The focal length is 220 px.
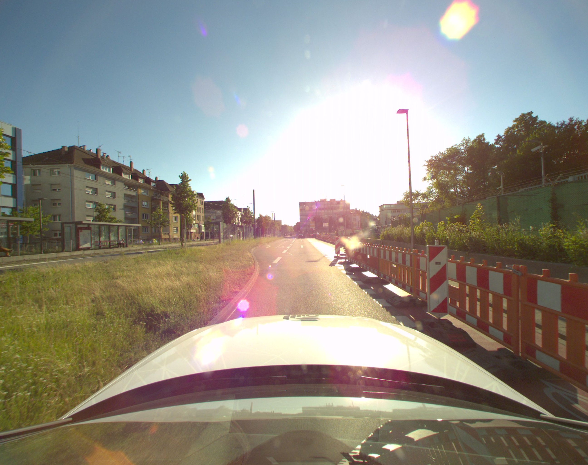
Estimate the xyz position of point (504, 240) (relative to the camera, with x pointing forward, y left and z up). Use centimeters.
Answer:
(647, -606, -28)

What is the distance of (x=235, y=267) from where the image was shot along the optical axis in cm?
934

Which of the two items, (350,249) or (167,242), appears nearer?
(350,249)

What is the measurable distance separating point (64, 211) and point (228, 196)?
37.0m

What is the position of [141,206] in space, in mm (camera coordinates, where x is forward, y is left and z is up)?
(56937, 40499, 6269)

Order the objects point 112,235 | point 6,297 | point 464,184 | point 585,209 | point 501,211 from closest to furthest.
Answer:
point 6,297 → point 585,209 → point 501,211 → point 112,235 → point 464,184

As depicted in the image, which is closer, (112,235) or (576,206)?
(576,206)

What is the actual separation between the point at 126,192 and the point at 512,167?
72.3 m

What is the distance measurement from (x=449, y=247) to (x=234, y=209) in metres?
21.3

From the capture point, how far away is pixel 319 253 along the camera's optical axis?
16.7 metres

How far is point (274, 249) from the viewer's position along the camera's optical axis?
21490mm

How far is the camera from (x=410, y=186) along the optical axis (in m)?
13.0

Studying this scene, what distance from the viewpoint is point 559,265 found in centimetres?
475

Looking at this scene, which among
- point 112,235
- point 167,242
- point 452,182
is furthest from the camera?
point 452,182

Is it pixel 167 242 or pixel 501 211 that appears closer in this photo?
pixel 501 211

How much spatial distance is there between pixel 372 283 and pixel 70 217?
178 ft

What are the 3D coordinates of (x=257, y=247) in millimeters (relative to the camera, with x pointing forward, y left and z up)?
(25250, 4696, -1820)

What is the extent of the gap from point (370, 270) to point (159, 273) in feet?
23.5

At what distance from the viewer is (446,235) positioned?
30.8 ft

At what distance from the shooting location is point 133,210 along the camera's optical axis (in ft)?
180

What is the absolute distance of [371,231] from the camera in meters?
48.1

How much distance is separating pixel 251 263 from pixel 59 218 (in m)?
50.8

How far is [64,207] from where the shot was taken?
39587 mm
